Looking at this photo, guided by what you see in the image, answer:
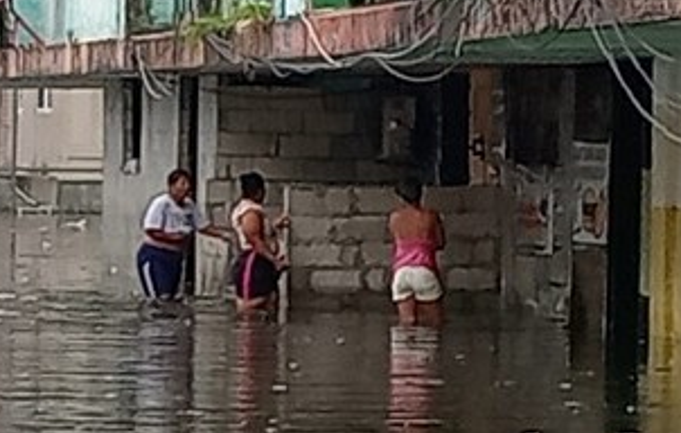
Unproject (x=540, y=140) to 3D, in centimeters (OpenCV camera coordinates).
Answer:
(187, -71, 2709)

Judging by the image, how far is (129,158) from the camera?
33.9 meters

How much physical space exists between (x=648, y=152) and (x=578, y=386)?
444 cm

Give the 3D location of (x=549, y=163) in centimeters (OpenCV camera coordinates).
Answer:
(192, -49, 2666)

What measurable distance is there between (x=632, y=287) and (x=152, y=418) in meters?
7.34

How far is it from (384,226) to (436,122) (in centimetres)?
265

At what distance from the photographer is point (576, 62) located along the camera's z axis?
23784 mm

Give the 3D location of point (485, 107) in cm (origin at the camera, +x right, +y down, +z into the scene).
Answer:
(146, -109, 2896)

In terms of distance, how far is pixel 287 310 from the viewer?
87.4 feet

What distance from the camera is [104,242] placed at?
34.8m

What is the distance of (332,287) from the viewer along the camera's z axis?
27482 mm

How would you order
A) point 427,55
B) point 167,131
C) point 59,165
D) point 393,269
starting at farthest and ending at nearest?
1. point 59,165
2. point 167,131
3. point 393,269
4. point 427,55

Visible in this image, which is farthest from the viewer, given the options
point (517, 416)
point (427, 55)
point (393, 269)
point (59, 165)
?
point (59, 165)

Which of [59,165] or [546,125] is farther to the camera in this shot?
[59,165]

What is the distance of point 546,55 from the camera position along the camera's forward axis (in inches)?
862

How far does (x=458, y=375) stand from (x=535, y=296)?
19.6 ft

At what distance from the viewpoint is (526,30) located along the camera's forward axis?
18.1 m

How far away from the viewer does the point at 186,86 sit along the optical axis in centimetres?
3121

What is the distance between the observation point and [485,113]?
28.9 metres

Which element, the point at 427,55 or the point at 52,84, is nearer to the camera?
the point at 427,55

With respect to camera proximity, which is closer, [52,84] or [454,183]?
[454,183]

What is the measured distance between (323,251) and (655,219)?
204 inches

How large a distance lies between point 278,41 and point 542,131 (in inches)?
149
